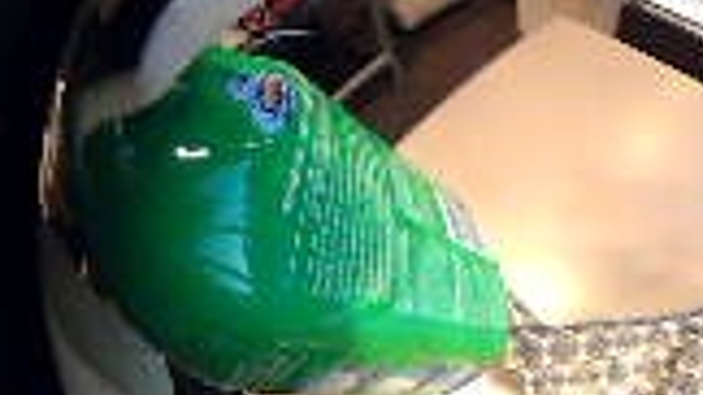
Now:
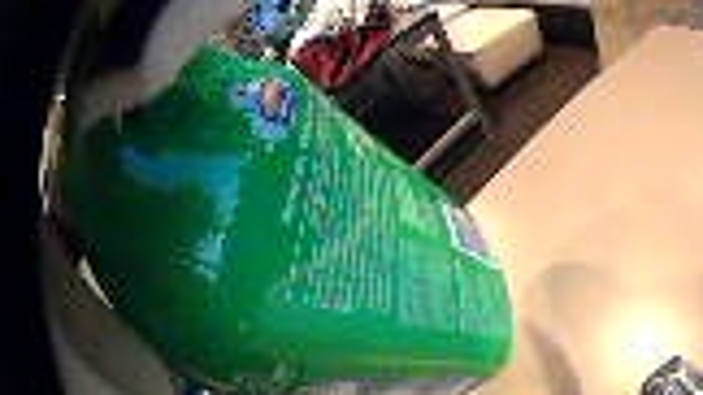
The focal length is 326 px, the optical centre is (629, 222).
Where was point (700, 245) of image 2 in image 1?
[539, 217]
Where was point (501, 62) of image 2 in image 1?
[421, 5]
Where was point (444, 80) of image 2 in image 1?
[364, 15]
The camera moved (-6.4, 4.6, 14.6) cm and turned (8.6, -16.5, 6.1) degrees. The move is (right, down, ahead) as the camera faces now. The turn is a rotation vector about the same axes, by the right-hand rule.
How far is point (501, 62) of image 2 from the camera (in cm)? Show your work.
Same point in image 1: (421, 5)
Lens distortion: too large to triangulate
Estimated depth: about 155.0 cm
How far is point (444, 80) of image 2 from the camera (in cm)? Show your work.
Same point in image 1: (364, 15)
Lens distortion: too large to triangulate
Estimated depth: about 184.5 cm
